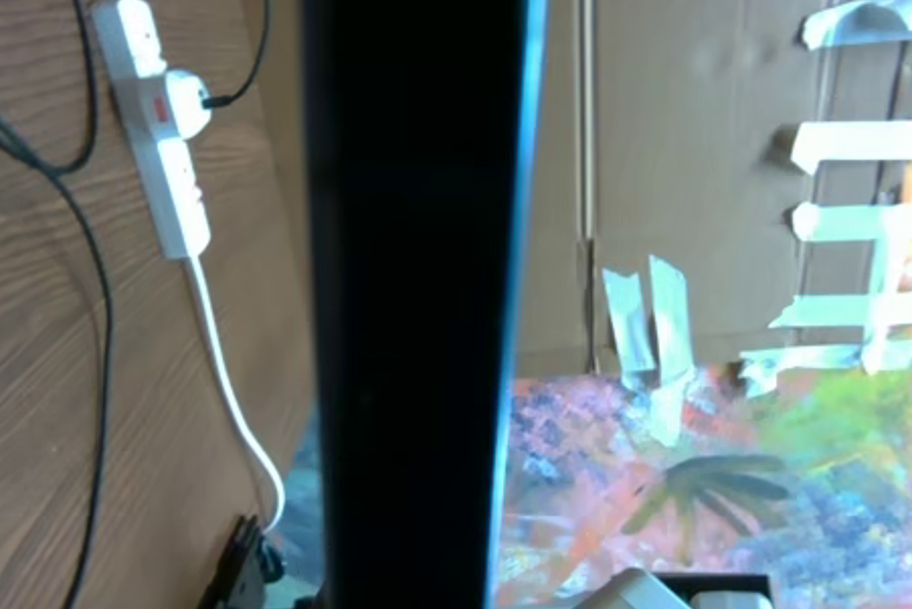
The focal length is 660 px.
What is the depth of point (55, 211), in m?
0.428
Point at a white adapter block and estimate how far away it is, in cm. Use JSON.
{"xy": [158, 96], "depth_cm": 50.1}
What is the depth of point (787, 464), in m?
1.100
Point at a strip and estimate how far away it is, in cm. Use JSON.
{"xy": [819, 310], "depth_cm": 96.7}
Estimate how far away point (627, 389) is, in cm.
104.7
